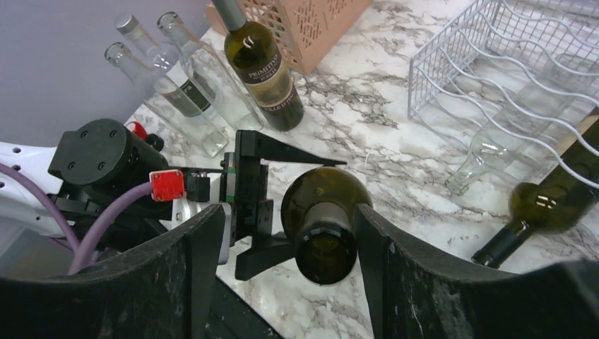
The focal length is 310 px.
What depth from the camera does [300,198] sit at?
0.219 meters

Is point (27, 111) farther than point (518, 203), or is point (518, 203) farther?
point (27, 111)

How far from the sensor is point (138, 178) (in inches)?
9.53

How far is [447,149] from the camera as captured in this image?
488 mm

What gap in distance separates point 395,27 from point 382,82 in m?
0.140

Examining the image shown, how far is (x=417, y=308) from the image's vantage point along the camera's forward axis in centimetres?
7.1

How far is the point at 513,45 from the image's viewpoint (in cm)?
52.9

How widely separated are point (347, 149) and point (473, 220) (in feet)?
0.729

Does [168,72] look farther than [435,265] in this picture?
Yes

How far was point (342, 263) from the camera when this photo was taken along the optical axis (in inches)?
5.30

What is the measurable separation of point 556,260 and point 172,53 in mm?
655

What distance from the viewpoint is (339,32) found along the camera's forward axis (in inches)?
24.76

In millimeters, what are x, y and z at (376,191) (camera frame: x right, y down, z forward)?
(120, 32, 491)

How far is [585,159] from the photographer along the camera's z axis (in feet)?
1.174

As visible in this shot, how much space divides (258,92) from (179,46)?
0.124 meters

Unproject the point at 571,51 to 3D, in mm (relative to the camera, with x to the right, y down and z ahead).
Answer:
(443, -197, 496)

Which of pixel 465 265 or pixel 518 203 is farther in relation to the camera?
pixel 518 203

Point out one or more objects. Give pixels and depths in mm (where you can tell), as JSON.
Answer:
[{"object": "dark bottle", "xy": [558, 205], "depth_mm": 354}, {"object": "clear bottle", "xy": [505, 145]}]
